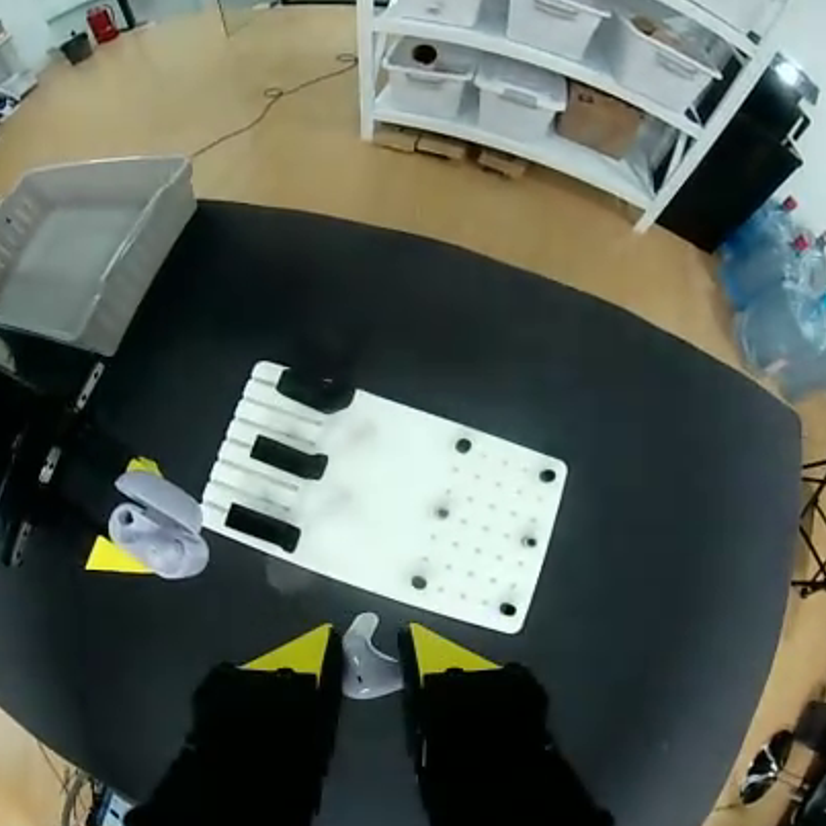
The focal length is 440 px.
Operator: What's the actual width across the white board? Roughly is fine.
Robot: My estimate is 6 inches.
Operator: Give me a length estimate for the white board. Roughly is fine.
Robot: Somewhere around 12 inches.
